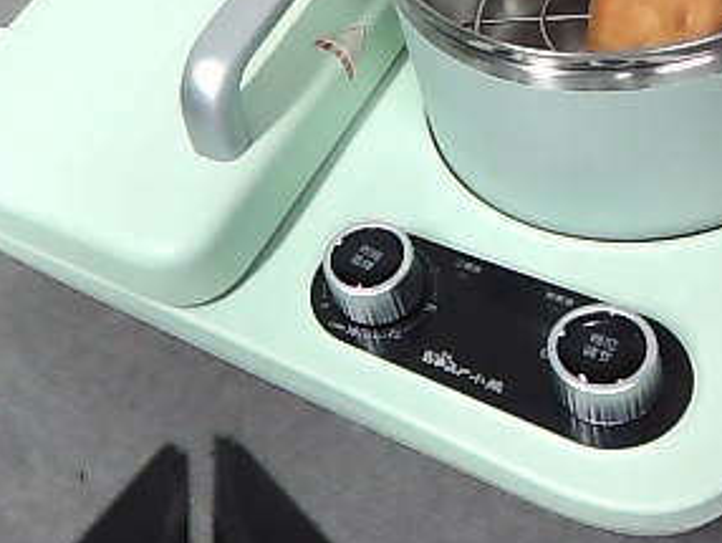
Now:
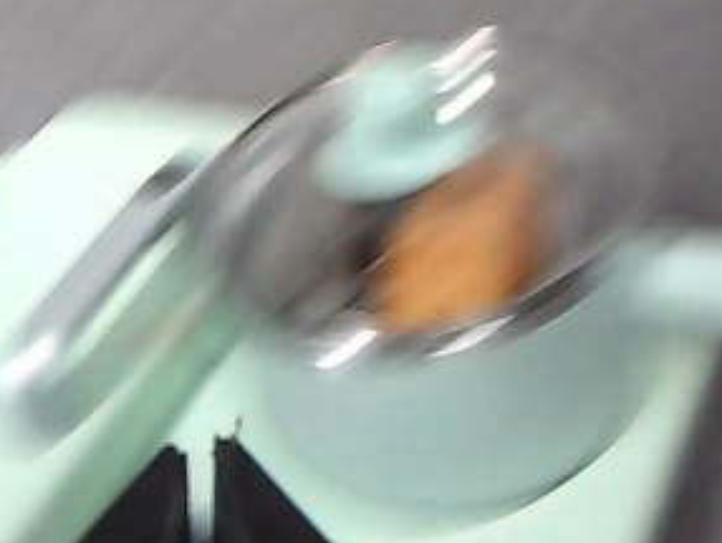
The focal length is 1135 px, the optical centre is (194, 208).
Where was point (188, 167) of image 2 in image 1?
out of view
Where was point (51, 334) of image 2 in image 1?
[232, 47]
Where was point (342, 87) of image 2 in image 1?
out of view
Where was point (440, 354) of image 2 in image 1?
[651, 80]
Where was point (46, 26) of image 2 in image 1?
out of view
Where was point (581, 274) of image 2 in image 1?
out of view
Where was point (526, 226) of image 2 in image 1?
out of view
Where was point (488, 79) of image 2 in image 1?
out of view
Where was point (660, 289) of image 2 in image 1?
out of view
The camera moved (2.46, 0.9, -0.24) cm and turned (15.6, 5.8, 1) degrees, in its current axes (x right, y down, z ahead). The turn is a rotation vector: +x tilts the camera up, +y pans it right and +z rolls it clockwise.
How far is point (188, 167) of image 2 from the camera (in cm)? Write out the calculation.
Same point in image 1: out of view, so can't triangulate
Depth by eye ≈ 48.6 cm
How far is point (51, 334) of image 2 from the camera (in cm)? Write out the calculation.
Same point in image 1: (232, 47)
Lens distortion: small
Without the rotation = (232, 47) rotated by (-15.6, -5.8, -1) degrees = (116, 359)
Disparity in x = 116 - 51 = 65 px
Pixels from centre = 116 - 194 = -78 px
Depth = (focal length · move right - pixels from centre · move ahead) / disparity = (1135 · 2.46 - (-78) · (-0.24)) / 65 = (2792.1 - 18.72) / 65 = 2773.38 / 65 = 42.7 cm
